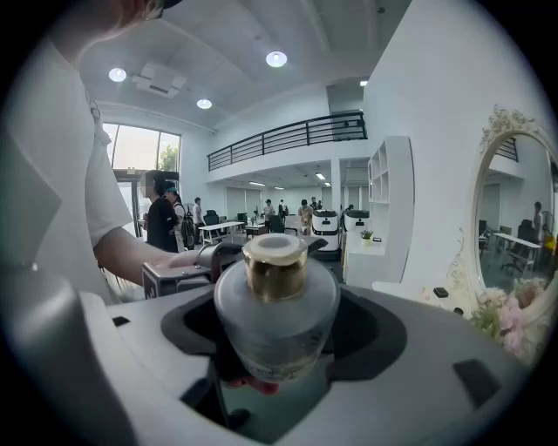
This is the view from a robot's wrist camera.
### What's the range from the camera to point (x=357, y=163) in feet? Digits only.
10.4

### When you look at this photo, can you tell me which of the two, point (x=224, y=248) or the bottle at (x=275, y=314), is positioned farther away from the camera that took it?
point (x=224, y=248)

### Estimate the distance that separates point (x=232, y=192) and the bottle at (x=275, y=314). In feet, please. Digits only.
22.1

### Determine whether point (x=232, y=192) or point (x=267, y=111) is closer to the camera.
point (x=267, y=111)

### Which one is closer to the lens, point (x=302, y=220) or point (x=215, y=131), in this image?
point (x=302, y=220)

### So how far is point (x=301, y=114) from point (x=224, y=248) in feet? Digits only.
14.9

